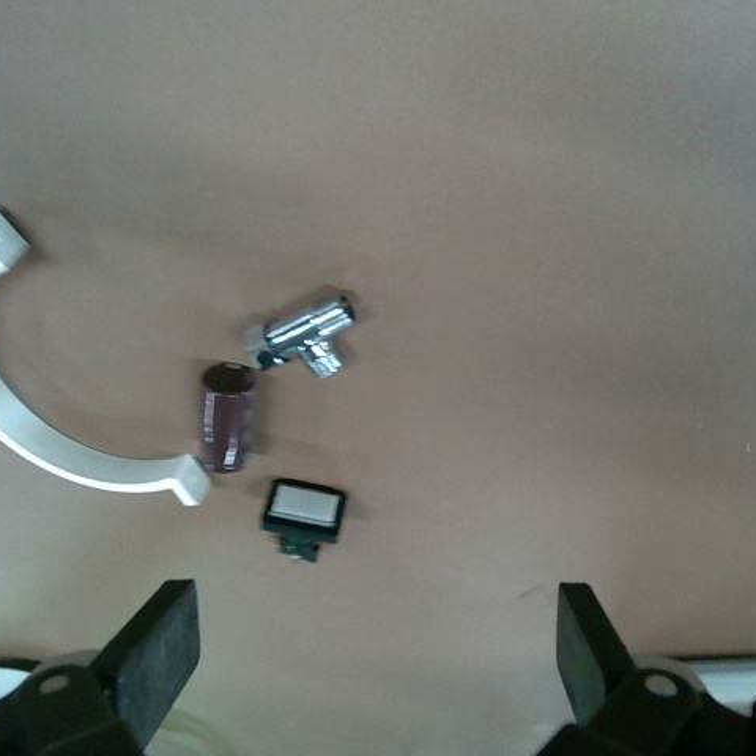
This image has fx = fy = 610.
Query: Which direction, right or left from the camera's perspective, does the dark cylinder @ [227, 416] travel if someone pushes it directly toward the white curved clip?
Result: left
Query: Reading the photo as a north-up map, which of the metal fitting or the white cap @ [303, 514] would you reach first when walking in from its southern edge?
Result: the white cap
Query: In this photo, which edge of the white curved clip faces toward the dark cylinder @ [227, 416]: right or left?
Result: right
